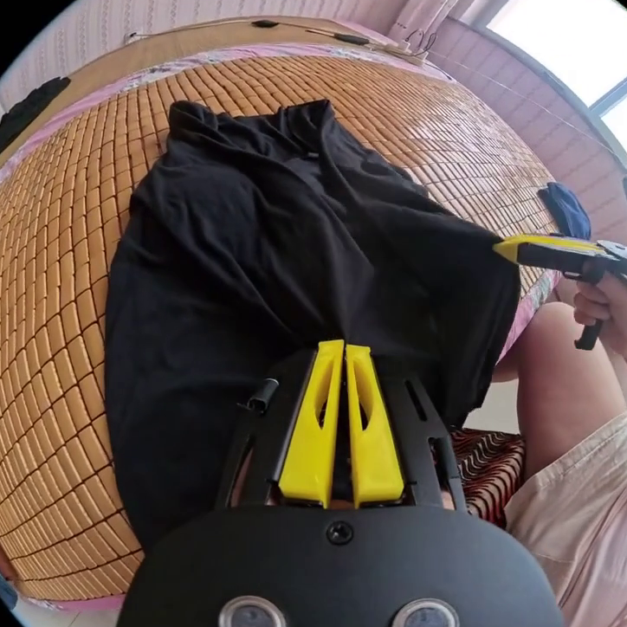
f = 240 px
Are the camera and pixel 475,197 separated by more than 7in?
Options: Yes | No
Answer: Yes
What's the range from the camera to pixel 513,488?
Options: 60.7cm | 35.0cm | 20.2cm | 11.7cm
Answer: 20.2cm
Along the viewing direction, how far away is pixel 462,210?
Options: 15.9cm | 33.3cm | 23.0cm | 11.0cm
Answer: 33.3cm
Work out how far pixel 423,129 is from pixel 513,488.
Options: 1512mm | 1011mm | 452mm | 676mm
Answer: 676mm
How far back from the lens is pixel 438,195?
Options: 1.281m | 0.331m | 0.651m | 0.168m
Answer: 0.331m
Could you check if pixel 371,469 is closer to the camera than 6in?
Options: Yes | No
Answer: Yes
